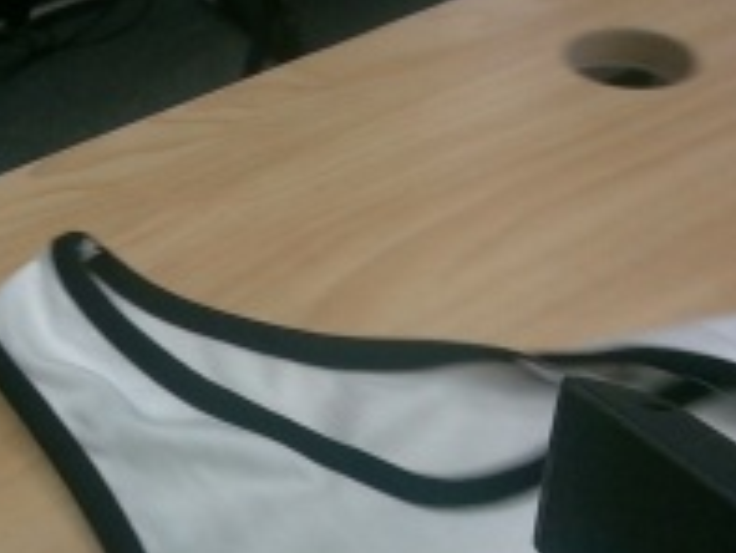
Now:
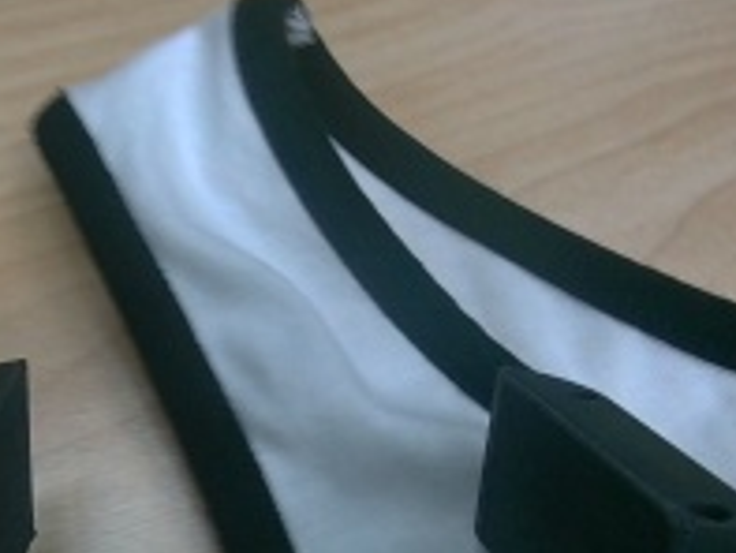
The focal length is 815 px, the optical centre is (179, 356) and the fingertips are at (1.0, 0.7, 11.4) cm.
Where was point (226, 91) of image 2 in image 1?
[54, 289]
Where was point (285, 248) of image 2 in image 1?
[97, 359]
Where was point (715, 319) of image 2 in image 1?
[336, 346]
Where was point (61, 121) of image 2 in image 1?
out of view
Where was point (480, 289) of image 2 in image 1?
[208, 358]
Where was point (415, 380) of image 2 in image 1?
[171, 408]
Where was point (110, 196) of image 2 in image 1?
out of view
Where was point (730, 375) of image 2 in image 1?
[344, 372]
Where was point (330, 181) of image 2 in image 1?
[115, 322]
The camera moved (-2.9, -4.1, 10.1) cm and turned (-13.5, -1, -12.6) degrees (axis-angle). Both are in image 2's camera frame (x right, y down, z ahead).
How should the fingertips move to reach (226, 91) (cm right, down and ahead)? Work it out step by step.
In image 1: (54, 289)
Lens distortion: small
Corrected for the turn = (54, 289) rotated by (13.5, 1, 12.6) degrees = (103, 64)
Shift in x = 103 − 226 = -123 px
Pixels from centre = 103 − 179 = -76 px
Depth = (focal length × move right − pixels from centre × move ahead) / shift = (815 × (-2.9) − (-76) × 10.1) / (-123) = (-2363.5 − (-767.6)) / (-123) = -1595.9 / (-123) = 13.0 cm
Right of the camera = (x − centre x) × depth / focal length = (226 − 179) × 13.0 / 815 = 0.7 cm
Down from the camera = (y − centre y) × depth / focal length = (91 − 356) × 13.0 / 815 = -4.2 cm
From the fingertips = (right, down, depth) − fingertips = (0.7, -4.2, 13.0) − (1.0, 0.7, 11.4) = (-0.3, -4.9, 1.6) cm
Between the fingers? no
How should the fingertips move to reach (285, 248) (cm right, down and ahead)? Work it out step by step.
In image 1: (97, 359)
Lens distortion: small
Corrected for the turn = (97, 359) rotated by (13.5, 1, 12.6) degrees = (132, 148)
Shift in x = 132 − 285 = -153 px
Pixels from centre = 132 − 179 = -47 px
Depth = (focal length × move right − pixels from centre × move ahead) / shift = (815 × (-2.9) − (-47) × 10.1) / (-153) = (-2363.5 − (-474.7)) / (-153) = -1888.8 / (-153) = 12.3 cm
Right of the camera = (x − centre x) × depth / focal length = (285 − 179) × 12.3 / 815 = 1.6 cm
Down from the camera = (y − centre y) × depth / focal length = (248 − 356) × 12.3 / 815 = -1.6 cm
From the fingertips = (right, down, depth) − fingertips = (1.6, -1.6, 12.3) − (1.0, 0.7, 11.4) = (0.6, -2.3, 0.9) cm
Between the fingers? no
